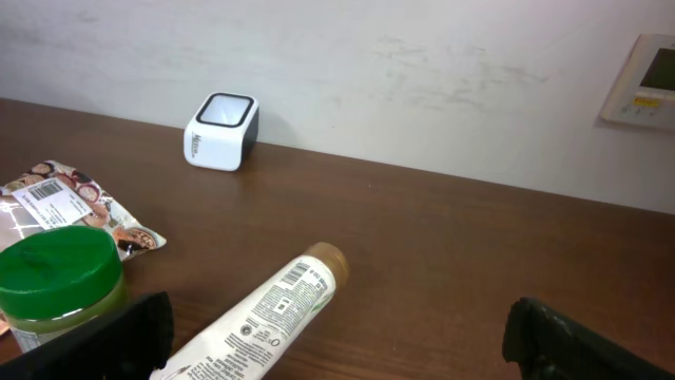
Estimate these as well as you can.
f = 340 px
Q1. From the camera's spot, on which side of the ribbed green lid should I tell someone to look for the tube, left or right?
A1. right

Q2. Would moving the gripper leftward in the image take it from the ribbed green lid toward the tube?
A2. no

